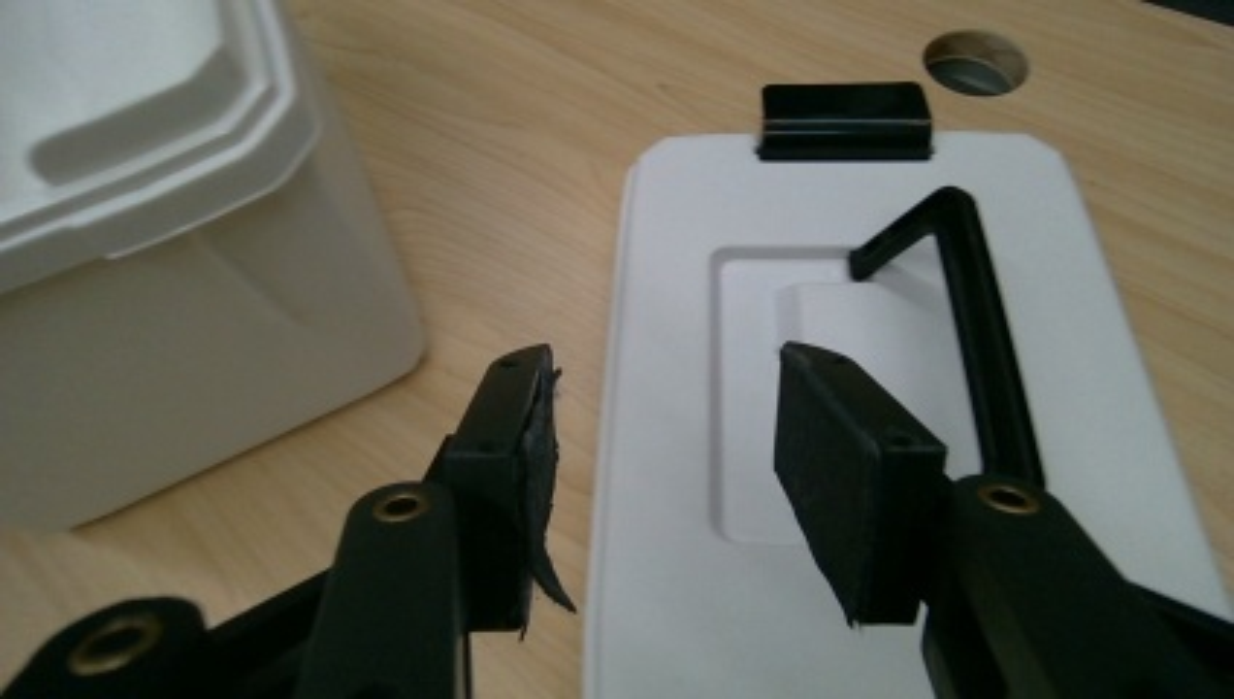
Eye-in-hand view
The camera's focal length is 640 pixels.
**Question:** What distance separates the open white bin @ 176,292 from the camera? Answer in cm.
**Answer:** 16.7 cm

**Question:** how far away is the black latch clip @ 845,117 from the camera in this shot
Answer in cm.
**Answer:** 25.1 cm

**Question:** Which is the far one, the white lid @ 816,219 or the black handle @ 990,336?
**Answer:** the white lid

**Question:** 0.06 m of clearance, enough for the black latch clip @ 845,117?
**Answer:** yes

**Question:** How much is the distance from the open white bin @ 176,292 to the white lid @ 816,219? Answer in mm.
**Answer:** 213 mm

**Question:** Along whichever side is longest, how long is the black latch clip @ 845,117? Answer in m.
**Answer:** 0.065 m

